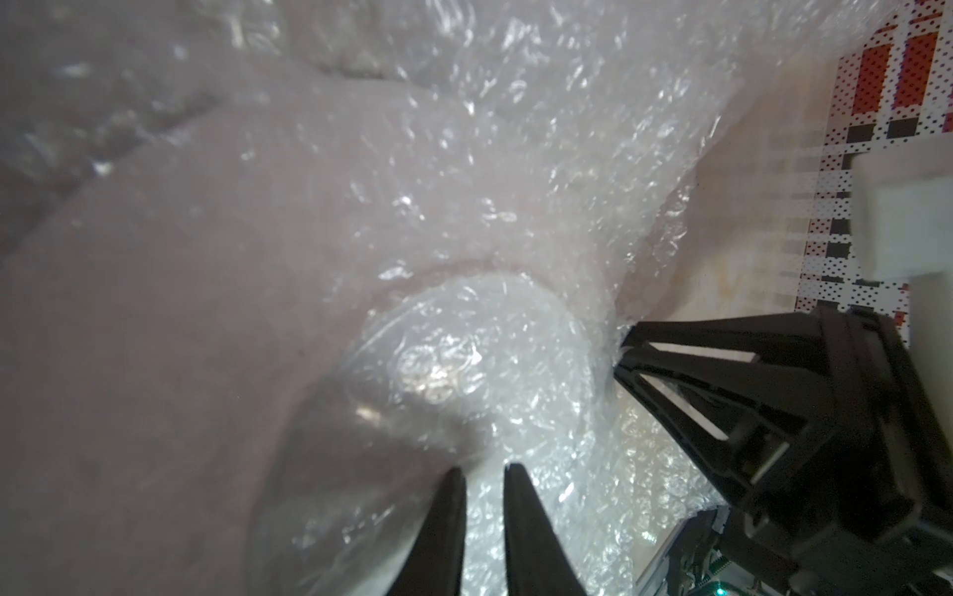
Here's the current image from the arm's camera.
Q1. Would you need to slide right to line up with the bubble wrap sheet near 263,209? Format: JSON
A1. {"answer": false}

